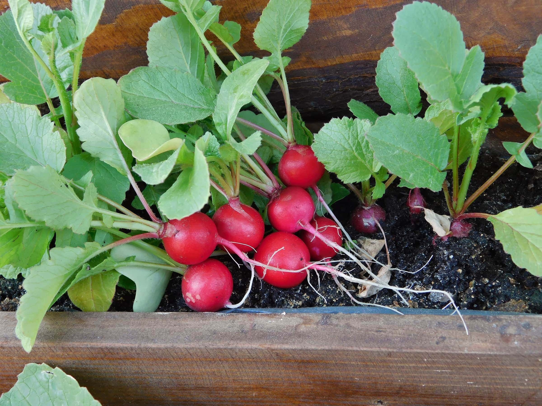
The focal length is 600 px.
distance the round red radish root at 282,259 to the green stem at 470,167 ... 10.6 cm
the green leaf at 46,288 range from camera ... 27.2 cm
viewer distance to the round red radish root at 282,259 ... 30.9 cm
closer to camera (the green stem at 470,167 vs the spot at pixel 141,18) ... the green stem at 470,167
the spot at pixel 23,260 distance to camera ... 29.3 cm
